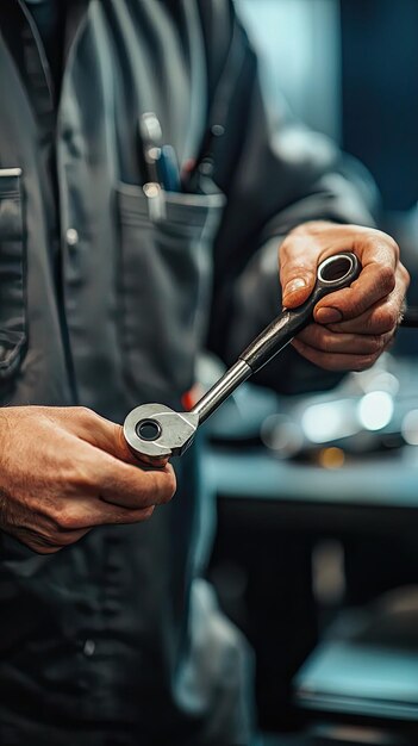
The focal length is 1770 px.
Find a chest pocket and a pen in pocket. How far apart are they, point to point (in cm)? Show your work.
Chest pocket: at (163, 285), depth: about 151.7 cm
Pen in pocket: at (157, 155), depth: about 150.5 cm
Gap in the image plane: about 11.0 cm
Depth gap = 151.7 - 150.5 = 1.2 cm
Distance = sqrt(gap in the image plane^2 + depth gap^2) = sqrt(11.0^2 + 1.2^2) = 11.1 cm
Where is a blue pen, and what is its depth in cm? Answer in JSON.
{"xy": [168, 169], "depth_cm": 152.0}
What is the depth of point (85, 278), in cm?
147.2
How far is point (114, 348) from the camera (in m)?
1.494
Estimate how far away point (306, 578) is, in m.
2.152
